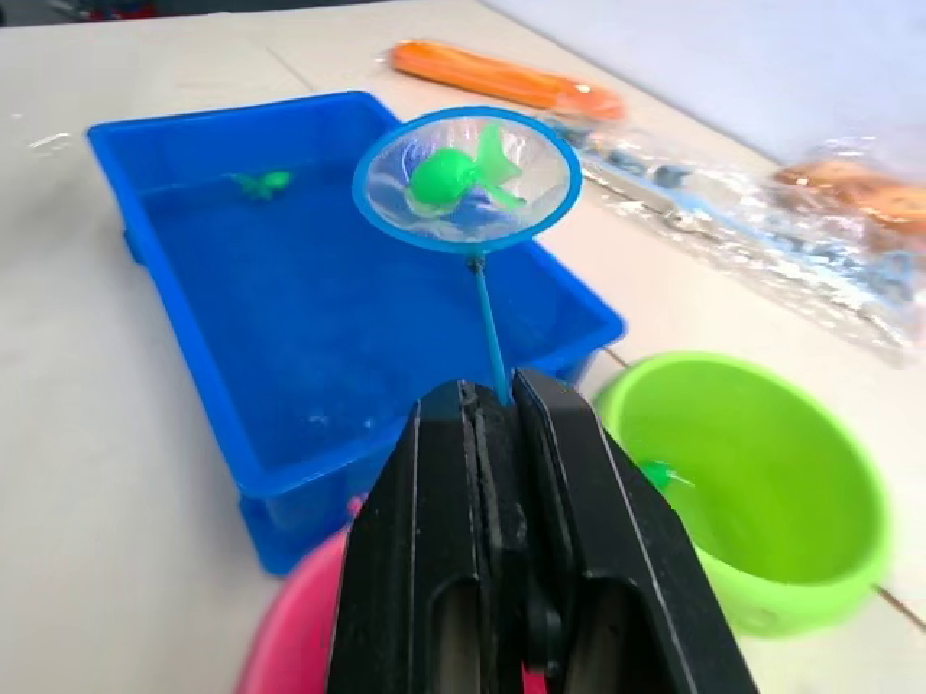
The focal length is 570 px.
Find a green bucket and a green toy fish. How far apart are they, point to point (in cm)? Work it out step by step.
Green bucket: pixel (776, 495), depth ≈ 23.7 cm
Green toy fish: pixel (449, 174), depth ≈ 19.1 cm
Gap in the image plane ≈ 18.3 cm
Depth gap = 23.7 - 19.1 = 4.6 cm
Straight-line distance = √(gap in the image plane² + depth gap²) = √(18.3² + 4.6²) = 18.9 cm
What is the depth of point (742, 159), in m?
0.610
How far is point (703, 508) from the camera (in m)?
0.261
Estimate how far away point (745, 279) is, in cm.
45.1
